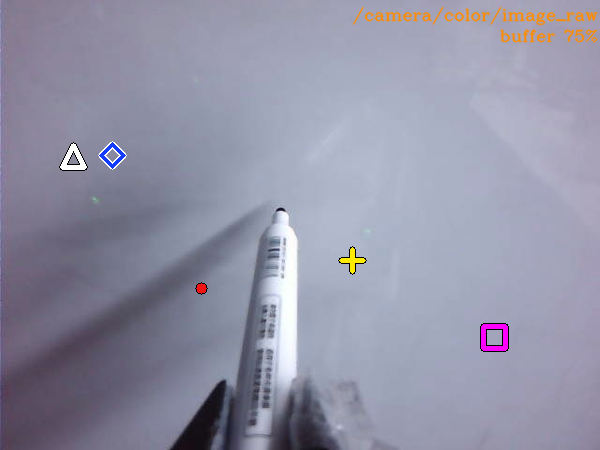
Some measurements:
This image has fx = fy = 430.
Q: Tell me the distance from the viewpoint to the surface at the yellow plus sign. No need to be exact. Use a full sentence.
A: The surface at the yellow plus sign sits 229 millimetres from the camera.
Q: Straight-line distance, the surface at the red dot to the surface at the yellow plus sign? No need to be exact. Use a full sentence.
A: distance from the surface at the red dot to the surface at the yellow plus sign is roughly 94 millimetres
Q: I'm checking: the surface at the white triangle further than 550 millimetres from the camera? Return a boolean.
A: false
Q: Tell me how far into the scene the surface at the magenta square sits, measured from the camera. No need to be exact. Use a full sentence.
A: From the viewpoint of this photo, the surface at the magenta square is 237 millimetres away.
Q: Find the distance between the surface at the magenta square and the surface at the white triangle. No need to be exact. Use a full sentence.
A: Measured point to point, the surface at the magenta square and the surface at the white triangle are 248 millimetres apart.
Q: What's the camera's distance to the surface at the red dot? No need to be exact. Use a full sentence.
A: The distance between the camera and the surface at the red dot comes out to 255 millimetres.
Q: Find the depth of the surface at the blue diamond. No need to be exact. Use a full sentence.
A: The distance between the lens and the surface at the blue diamond is 223 millimetres.
